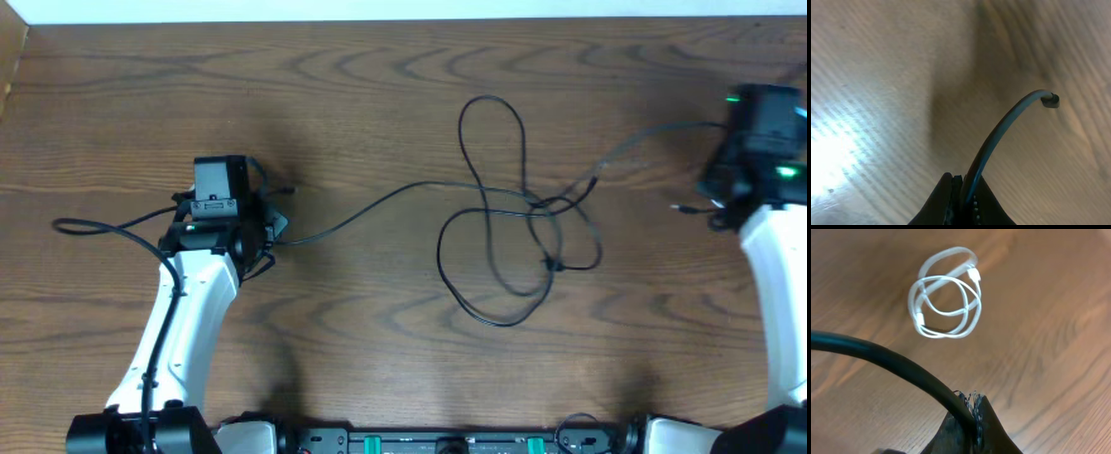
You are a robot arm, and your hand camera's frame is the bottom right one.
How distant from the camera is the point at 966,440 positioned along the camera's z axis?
0.212 ft

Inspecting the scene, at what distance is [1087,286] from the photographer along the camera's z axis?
34.2 cm

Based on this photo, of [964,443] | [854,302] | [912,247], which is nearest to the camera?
[964,443]

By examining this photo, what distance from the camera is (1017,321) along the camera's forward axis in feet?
1.02

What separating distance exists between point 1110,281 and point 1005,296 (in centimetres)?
20.3

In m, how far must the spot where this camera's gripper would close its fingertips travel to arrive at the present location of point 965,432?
0.03

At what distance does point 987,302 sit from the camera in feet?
1.01

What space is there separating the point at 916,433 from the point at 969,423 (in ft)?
0.73

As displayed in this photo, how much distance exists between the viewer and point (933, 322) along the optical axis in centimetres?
29.1

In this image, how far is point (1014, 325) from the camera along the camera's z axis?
311 mm

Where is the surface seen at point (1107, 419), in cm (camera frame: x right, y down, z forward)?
(23.1, 12.4, 31.1)

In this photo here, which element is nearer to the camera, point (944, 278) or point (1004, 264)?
point (944, 278)

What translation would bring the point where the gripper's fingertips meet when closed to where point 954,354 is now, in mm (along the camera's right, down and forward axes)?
(-12, -16, 195)

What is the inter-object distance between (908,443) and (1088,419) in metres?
0.27

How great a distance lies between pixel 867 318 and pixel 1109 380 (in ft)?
1.26

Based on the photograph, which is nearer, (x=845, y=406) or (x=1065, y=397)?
(x=845, y=406)

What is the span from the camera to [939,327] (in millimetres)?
291

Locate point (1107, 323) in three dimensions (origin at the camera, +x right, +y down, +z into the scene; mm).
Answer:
(250, -32, 337)

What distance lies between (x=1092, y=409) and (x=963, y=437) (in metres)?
0.33

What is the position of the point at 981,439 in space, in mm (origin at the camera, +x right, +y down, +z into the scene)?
(6, 30, 63)

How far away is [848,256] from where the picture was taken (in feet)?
0.94

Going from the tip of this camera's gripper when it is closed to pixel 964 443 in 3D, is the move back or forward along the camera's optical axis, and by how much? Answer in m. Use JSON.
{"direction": "back", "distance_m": 0.031}

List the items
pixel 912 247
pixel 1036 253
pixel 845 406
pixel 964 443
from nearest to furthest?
pixel 964 443, pixel 845 406, pixel 912 247, pixel 1036 253

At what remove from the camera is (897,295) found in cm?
28.9

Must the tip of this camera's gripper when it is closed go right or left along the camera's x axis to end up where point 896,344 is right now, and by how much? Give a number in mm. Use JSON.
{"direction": "left", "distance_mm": 90}

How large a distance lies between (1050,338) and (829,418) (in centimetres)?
32.6

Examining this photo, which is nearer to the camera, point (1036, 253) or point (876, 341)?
point (876, 341)
